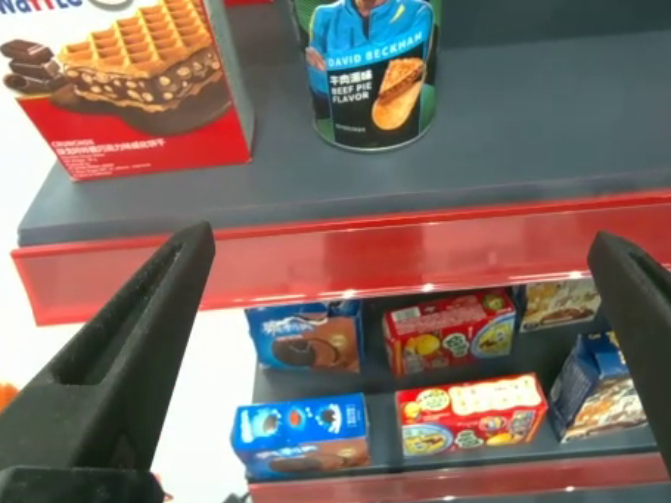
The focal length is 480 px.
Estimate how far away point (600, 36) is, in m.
0.304
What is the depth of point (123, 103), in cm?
21.0
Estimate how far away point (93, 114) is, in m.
0.213
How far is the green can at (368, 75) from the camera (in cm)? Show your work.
Actual size ~ 5.6 cm
Edge pixels: (308, 75), (429, 75)
Size in pixels = 429 - 308 = 121 px
Depth = focal length * actual size / size in pixels = 480 * 5.6 / 121 = 22.2 cm
